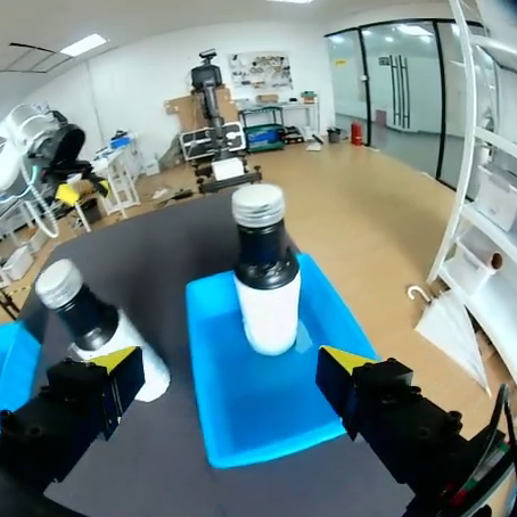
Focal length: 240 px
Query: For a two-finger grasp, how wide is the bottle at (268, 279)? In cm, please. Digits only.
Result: 5.7
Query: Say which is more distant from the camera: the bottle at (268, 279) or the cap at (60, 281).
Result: bottle
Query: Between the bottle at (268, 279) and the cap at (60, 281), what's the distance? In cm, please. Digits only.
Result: 16.9
